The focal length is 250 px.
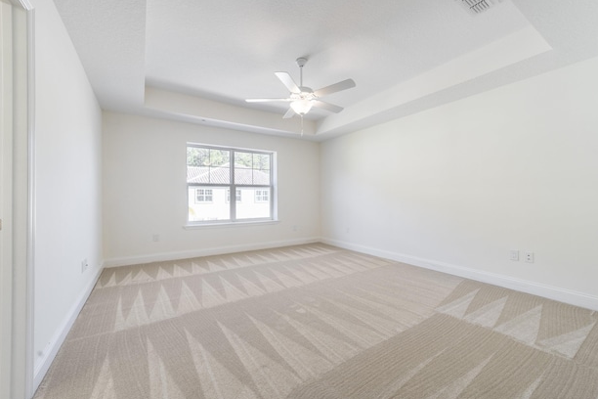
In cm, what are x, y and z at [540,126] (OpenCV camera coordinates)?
(260, -78, 275)

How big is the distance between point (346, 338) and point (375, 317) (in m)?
0.48

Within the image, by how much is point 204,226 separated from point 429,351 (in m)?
3.80

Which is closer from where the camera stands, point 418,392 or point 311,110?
point 418,392

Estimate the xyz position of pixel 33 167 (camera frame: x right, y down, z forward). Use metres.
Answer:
(-1.44, -0.17, 1.35)

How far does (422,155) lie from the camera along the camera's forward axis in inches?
152

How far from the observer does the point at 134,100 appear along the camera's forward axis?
3307mm

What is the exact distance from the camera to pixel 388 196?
4.36m

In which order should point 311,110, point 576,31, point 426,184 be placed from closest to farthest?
point 576,31
point 426,184
point 311,110

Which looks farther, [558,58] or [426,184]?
[426,184]

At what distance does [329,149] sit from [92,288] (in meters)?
4.61

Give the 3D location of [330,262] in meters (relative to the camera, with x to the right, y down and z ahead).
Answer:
(0.51, 1.02, 4.11)

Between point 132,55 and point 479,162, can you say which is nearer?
point 132,55

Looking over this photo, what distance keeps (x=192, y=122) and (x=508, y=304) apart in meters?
4.91

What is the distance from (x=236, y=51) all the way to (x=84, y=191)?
7.11 ft

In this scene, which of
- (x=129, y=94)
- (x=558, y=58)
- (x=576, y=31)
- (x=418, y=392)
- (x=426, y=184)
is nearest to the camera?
(x=418, y=392)

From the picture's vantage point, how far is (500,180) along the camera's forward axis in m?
3.07

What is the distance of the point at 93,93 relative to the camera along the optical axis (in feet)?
9.95

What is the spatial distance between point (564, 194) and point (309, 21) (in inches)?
120

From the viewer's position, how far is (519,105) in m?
2.89

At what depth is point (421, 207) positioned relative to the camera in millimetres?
3885

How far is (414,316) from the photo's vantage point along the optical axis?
2.30 m

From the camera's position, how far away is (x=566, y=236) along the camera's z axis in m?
2.61
